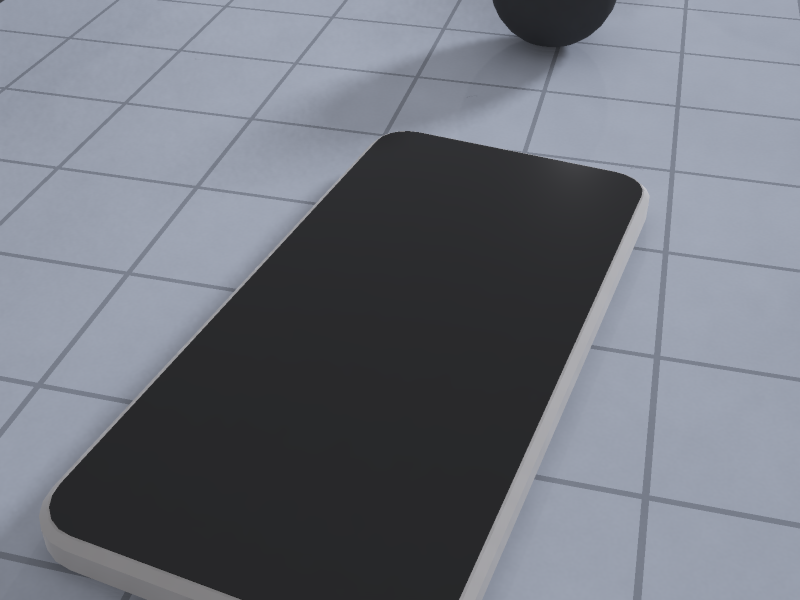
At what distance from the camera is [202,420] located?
193 millimetres

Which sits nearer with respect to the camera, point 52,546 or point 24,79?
point 52,546

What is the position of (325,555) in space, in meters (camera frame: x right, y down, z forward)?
(-0.012, 0.042, 0.168)

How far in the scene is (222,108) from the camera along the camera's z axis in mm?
314

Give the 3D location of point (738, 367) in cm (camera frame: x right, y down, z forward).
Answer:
(7.2, 1.4, 21.9)

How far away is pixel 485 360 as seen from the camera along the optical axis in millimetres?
207

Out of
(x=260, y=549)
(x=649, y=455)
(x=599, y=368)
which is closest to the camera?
(x=260, y=549)

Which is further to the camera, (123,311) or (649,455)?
(123,311)

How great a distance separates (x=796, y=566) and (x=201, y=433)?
10.7cm

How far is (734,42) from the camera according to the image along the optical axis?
356mm

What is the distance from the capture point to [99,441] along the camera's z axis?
189 mm

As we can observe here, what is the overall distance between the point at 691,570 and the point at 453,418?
0.163 feet

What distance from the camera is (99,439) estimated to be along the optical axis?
0.189m

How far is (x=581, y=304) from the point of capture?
222mm

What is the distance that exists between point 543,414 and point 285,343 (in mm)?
55

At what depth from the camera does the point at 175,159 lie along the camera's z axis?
289 mm
